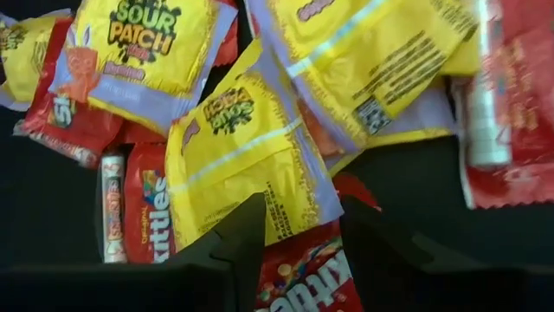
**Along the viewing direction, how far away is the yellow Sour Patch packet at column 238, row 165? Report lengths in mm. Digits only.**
118

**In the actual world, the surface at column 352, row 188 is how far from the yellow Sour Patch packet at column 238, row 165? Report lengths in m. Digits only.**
0.049

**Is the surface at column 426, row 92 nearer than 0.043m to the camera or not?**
No.

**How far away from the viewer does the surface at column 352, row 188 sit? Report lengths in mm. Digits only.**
119

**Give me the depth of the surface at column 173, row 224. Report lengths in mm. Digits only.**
137

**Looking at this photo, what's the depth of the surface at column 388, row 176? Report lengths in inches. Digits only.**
4.6

